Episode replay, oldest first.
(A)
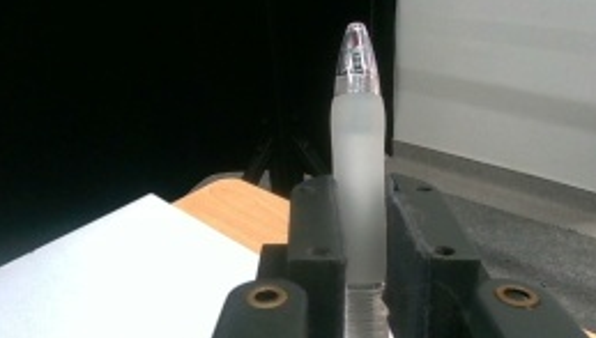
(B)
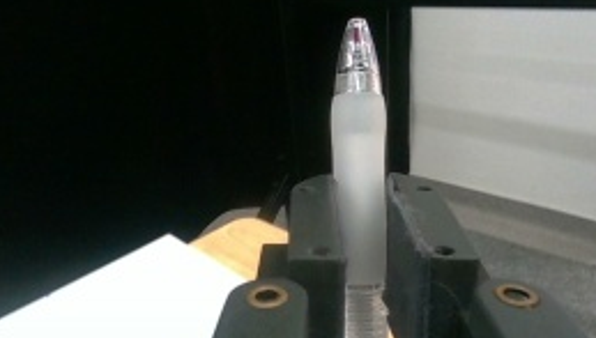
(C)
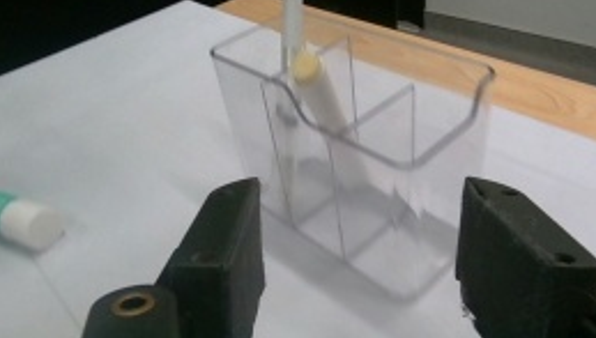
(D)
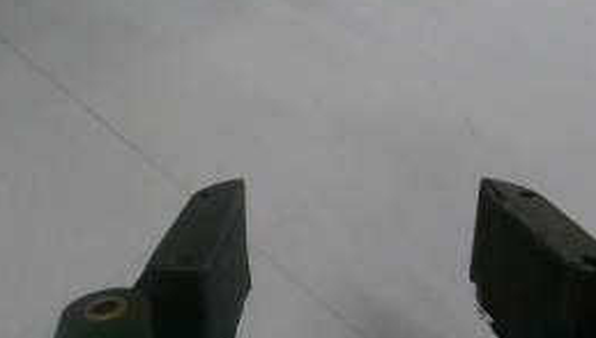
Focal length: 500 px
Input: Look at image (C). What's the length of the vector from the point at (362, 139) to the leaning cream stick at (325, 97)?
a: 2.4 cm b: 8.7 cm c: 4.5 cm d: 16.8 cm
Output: c
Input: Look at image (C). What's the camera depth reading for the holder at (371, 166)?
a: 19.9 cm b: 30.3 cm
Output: a
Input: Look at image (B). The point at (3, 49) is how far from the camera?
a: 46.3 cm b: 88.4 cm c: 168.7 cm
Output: b
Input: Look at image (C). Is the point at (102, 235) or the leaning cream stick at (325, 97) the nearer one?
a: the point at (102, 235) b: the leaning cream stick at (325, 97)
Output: b
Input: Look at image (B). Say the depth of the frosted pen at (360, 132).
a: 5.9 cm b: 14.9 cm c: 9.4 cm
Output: c
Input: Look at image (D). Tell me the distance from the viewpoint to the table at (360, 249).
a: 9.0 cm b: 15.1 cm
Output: b
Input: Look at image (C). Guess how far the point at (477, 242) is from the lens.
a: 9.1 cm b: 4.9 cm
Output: a
